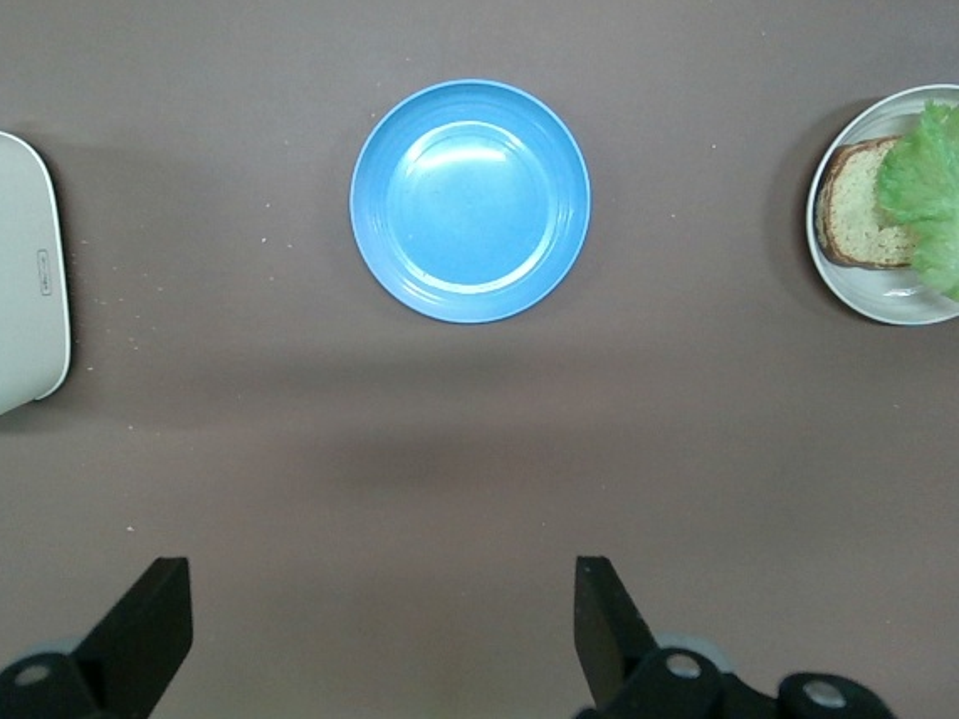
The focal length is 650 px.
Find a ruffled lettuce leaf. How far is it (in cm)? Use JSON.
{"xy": [919, 168], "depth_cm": 52.2}
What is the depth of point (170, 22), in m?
0.537
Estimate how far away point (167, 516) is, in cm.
61.5
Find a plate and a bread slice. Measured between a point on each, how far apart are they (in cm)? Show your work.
Plate: at (472, 180), depth ≈ 55.4 cm
Bread slice: at (855, 236), depth ≈ 54.9 cm
Offset across the image ≈ 32.9 cm
Depth offset = 55.4 − 54.9 = 0.5 cm
Straight-line distance = √(offset across the image² + depth offset²) = √(32.9² + 0.5²) = 32.9 cm
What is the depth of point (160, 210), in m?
0.565
